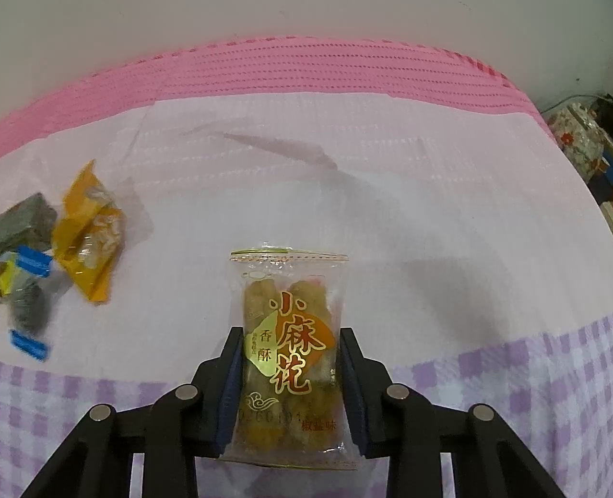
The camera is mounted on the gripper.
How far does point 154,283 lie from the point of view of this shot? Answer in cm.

Maybe 14.5 cm.

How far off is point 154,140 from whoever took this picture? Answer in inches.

Maybe 8.3 in.

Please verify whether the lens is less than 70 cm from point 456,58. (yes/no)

yes

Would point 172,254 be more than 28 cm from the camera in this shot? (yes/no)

no

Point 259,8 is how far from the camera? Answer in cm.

29.1 cm or so.

